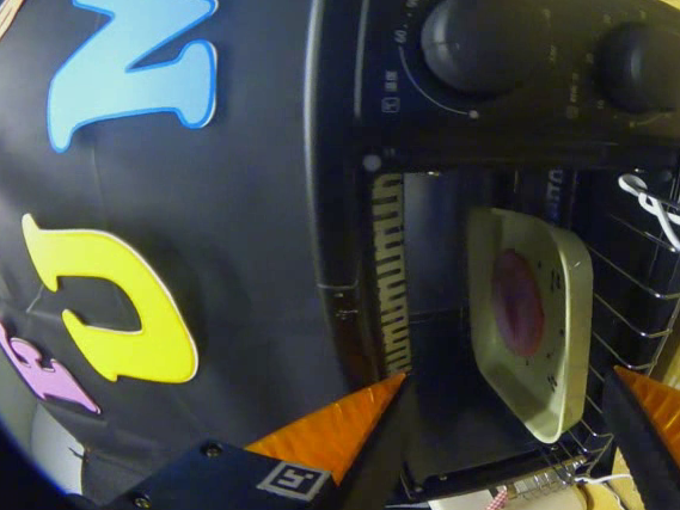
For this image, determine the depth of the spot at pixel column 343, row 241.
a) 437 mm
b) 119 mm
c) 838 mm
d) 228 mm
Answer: b) 119 mm
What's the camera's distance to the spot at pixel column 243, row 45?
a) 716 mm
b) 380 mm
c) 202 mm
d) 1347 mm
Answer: b) 380 mm
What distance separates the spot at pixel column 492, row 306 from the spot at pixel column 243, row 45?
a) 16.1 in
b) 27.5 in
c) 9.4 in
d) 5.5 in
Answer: a) 16.1 in
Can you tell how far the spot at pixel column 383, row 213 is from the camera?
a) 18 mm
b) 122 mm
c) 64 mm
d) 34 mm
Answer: b) 122 mm
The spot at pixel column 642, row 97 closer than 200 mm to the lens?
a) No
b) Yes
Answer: b) Yes
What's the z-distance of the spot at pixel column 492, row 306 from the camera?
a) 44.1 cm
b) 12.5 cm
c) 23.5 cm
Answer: c) 23.5 cm
